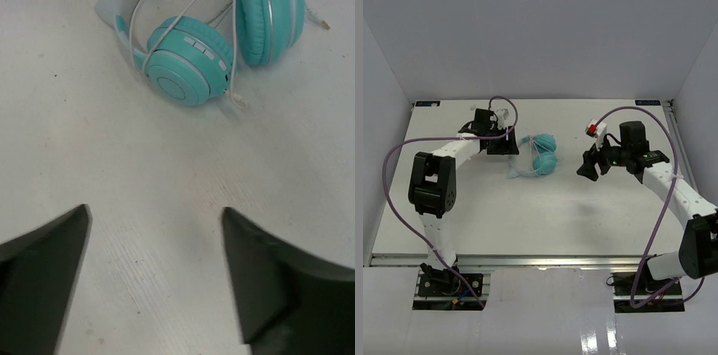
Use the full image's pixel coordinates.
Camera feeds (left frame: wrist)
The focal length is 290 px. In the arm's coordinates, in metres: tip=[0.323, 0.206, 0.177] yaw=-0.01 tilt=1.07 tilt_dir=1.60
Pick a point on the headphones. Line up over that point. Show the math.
Headphones: at (189, 66)
Spot straight below the gripper: (172, 225)
Error right in the image ≈ 0.019 m
Error up in the image ≈ 0.135 m
Image right, in the arm's axes = (cos(yaw), sin(yaw)) = (cos(-0.01), sin(-0.01)) = (1.000, -0.010)
Image up, in the arm's axes = (-sin(yaw), cos(yaw)) = (0.010, 1.000)
Move = error right × image right + error up × image up = 0.019 × (1.000, -0.010) + 0.135 × (0.010, 1.000) = (0.020, 0.135) m
Goal = tip + move = (0.323, 0.206) + (0.020, 0.135) = (0.343, 0.341) m
Distance to move = √(0.020² + 0.135²) = 0.136 m
Lined up before moving (within 0.02 m)? 0.136 ≥ 0.02, so no
